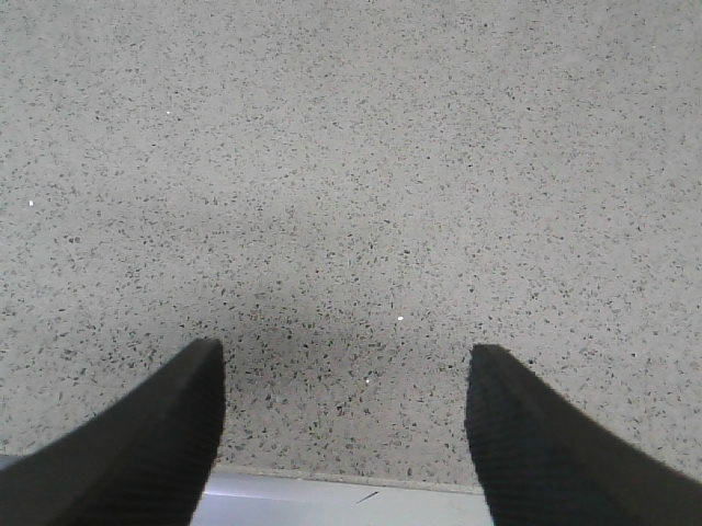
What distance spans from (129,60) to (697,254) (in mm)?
404

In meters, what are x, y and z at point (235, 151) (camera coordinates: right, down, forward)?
(-0.074, -0.065, 0.359)

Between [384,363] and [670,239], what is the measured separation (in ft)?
0.674

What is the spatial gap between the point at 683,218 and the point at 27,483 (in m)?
0.395

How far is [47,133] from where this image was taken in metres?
0.355

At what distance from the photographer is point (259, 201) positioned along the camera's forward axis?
0.343 metres

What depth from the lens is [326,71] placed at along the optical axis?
397 millimetres

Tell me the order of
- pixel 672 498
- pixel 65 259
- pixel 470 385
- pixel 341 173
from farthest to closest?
pixel 341 173, pixel 65 259, pixel 470 385, pixel 672 498

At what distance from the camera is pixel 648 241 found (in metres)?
0.348

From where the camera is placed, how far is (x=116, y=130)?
360 mm

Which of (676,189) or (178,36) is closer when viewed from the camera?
(676,189)

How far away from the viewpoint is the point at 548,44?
1.394 feet

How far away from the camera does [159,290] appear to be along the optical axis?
12.25 inches

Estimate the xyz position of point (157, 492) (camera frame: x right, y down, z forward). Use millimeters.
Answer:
(-28, 36, 80)

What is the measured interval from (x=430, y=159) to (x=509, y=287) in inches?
4.03

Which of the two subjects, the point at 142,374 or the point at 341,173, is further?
the point at 341,173

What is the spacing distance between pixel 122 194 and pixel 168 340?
102mm

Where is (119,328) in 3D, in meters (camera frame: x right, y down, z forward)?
(-0.126, 0.043, 0.300)

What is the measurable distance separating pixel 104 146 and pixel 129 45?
91 mm

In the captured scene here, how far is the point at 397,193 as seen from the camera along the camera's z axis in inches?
13.89

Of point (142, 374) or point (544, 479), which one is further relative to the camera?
point (142, 374)

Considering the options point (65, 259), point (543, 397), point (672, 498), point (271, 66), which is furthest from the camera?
point (271, 66)

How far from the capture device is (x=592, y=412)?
0.968 feet
